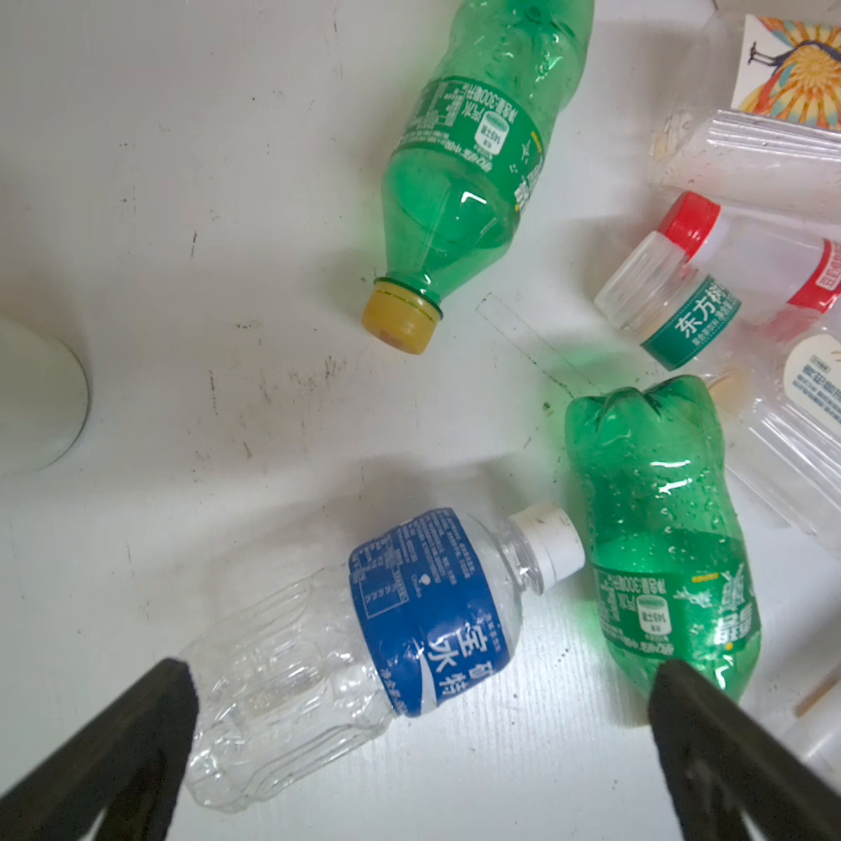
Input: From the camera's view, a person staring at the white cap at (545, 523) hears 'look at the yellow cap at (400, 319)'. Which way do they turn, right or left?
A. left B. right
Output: A
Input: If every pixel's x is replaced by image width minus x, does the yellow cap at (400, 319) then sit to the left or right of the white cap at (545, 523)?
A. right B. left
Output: A
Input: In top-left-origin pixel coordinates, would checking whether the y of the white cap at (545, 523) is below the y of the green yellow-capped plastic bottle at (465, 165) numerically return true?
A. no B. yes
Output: A
